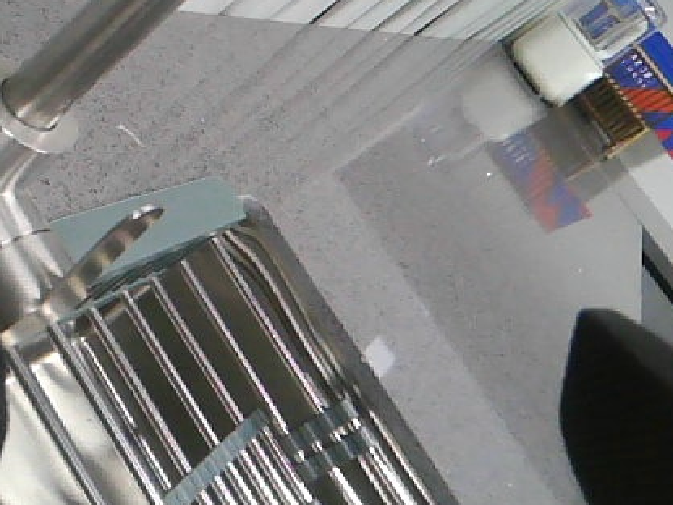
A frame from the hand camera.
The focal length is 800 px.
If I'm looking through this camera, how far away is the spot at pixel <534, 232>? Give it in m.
1.221 meters
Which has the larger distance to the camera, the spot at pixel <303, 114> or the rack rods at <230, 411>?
The spot at pixel <303, 114>
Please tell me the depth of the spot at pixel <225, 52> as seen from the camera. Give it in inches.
26.8 inches
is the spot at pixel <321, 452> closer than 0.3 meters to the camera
No
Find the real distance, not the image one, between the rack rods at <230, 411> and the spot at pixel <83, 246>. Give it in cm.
13.7 centimeters
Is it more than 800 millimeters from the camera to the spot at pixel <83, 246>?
No
